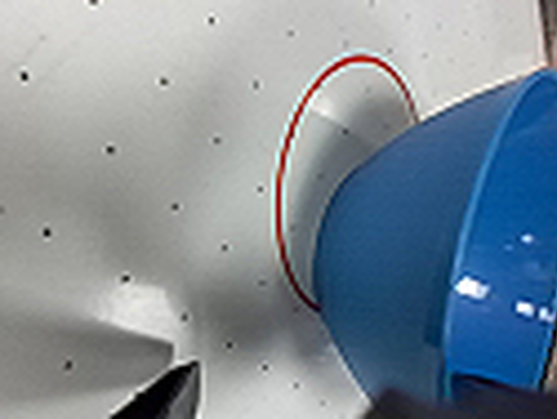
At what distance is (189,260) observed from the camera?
0.126 metres

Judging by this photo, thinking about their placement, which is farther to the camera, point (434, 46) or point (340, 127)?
point (434, 46)

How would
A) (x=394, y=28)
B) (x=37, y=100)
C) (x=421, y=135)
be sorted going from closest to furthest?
(x=37, y=100) → (x=421, y=135) → (x=394, y=28)

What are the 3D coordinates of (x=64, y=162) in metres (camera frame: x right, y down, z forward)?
(-0.052, -0.011, 0.095)

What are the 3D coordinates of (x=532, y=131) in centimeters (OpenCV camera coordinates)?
(11.4, -3.5, 18.8)

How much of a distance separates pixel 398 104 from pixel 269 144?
9.4 cm

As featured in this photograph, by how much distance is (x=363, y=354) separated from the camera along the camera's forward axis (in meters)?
0.141

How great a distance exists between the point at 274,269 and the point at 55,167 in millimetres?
87

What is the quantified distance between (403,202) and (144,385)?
0.317ft

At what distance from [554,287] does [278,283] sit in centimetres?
15.1

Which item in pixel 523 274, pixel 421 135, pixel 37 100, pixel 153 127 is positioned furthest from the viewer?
pixel 523 274

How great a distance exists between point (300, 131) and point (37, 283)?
102 millimetres

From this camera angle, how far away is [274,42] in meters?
0.140

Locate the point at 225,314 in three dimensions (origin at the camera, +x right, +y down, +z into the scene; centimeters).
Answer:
(-1.9, 3.7, 14.0)

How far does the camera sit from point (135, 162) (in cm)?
10.8

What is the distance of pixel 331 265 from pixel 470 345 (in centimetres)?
11.4

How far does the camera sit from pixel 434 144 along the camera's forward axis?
131 mm

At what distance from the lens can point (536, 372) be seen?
20.6cm

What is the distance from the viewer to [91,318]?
106mm

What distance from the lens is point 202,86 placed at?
0.120m

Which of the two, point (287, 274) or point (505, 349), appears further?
point (505, 349)

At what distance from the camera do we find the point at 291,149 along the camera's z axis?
154 millimetres

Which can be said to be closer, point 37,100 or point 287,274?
point 37,100
